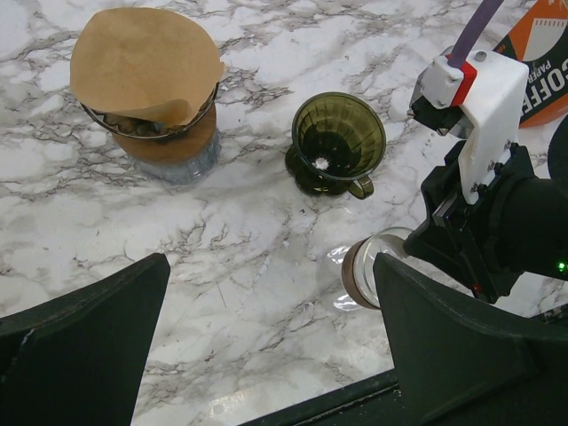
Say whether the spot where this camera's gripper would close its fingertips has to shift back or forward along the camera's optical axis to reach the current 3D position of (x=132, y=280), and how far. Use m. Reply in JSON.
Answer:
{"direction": "back", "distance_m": 0.034}

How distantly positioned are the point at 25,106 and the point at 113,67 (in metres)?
0.23

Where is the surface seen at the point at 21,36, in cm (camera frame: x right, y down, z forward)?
(-33.7, -22.9, 43.8)

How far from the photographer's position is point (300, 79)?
1.590 ft

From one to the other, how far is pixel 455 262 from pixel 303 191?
220 mm

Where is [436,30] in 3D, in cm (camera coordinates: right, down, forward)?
(23.6, -29.6, 54.5)

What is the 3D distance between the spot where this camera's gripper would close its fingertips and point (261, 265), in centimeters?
27.0

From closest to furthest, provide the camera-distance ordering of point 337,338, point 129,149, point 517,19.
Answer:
point 129,149
point 337,338
point 517,19

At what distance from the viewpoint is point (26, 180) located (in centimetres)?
39.7

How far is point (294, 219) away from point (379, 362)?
19.8 cm

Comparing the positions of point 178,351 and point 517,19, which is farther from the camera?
point 517,19

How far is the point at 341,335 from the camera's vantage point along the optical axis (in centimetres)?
40.9

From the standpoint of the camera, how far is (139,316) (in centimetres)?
12.0

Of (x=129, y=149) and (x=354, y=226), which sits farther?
(x=354, y=226)

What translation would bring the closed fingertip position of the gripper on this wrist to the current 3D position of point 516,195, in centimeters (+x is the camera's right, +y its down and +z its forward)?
(14.0, -3.1, 5.1)

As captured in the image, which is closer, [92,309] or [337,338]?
[92,309]

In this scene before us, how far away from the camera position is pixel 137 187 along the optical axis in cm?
41.4

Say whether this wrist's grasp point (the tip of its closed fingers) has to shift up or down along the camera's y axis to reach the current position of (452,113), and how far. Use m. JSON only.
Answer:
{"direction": "up", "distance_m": 0.073}

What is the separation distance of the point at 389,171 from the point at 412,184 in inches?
1.42

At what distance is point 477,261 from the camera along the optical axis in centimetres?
21.4

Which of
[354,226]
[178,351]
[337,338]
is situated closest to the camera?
[178,351]

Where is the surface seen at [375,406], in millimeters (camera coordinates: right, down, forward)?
(102, 217, 398)

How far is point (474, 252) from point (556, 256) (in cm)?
4.0

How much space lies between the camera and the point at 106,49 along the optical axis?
0.28m

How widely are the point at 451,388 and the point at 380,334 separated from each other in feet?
1.17

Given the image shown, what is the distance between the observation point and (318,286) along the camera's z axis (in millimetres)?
419

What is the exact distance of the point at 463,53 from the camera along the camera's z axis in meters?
0.16
